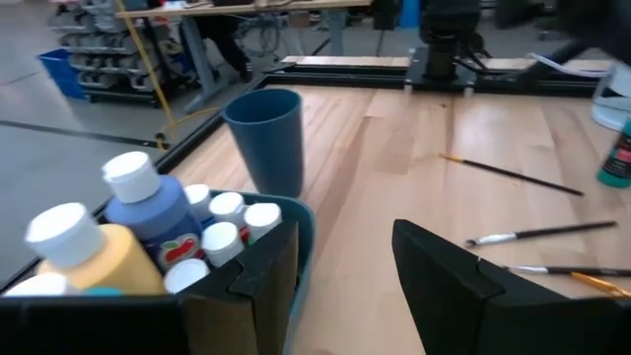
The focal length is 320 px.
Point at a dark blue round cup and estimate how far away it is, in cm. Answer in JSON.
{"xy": [263, 112], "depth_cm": 38.2}
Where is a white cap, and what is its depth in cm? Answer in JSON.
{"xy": [64, 238], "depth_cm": 15.4}
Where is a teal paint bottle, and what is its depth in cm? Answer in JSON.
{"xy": [614, 174], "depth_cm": 35.6}
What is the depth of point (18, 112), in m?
3.00
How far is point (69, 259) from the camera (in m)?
0.16
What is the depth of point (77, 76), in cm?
293.9
